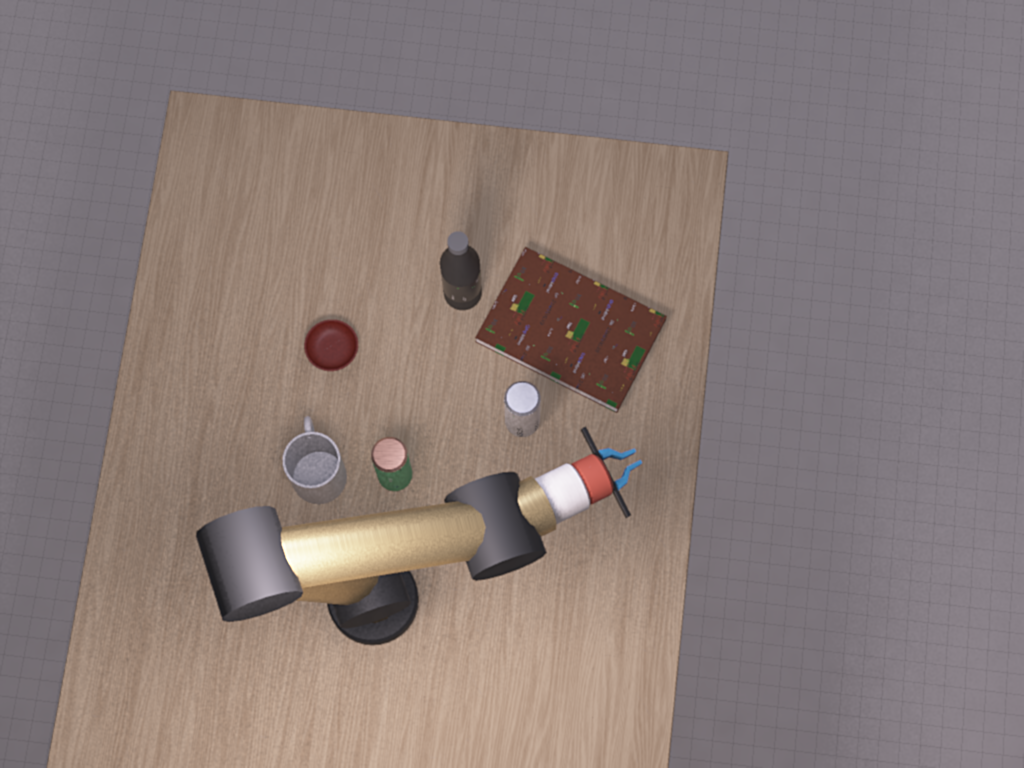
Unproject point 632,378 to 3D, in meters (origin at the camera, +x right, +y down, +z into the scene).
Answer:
(0.183, -0.008, 2.930)

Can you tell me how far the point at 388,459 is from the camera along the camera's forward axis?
109.58 inches

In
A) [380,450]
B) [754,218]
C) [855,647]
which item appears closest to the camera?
[380,450]

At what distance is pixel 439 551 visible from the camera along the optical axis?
2.43 m

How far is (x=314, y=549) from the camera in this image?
2.35m

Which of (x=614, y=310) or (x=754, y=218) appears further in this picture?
(x=754, y=218)

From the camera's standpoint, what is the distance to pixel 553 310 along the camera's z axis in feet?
9.71

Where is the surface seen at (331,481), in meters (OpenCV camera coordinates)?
(-0.262, 0.142, 2.808)

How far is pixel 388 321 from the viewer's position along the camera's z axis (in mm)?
2980

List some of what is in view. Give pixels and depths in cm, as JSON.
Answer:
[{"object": "can", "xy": [522, 408], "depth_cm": 280.3}, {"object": "mug", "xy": [314, 466], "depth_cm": 291.5}]

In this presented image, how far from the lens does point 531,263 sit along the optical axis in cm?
298.1

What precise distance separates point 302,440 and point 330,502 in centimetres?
12.1

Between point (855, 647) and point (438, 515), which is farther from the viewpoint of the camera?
point (855, 647)

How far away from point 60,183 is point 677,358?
1457 mm

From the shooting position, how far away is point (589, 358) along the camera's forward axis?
293.9cm

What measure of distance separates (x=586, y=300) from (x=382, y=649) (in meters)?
0.61

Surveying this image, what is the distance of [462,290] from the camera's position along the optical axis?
289.0cm

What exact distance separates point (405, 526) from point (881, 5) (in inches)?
76.98
